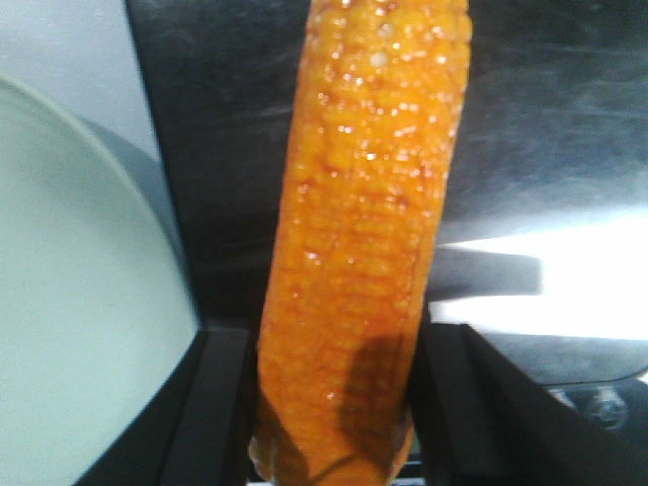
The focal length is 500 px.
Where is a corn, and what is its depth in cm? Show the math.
Location: (383, 68)
Opposite edges: (278, 229), (431, 251)
Span in the image = √((431 - 278)² + (251 - 229)²) = 155 px
Physical span ≈ 3.1 cm
Depth = focal length · physical span / span in the image = 500 · 3.1 / 155 = 10.0 cm
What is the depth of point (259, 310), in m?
0.15
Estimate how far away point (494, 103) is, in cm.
12.9
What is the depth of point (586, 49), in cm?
12.4
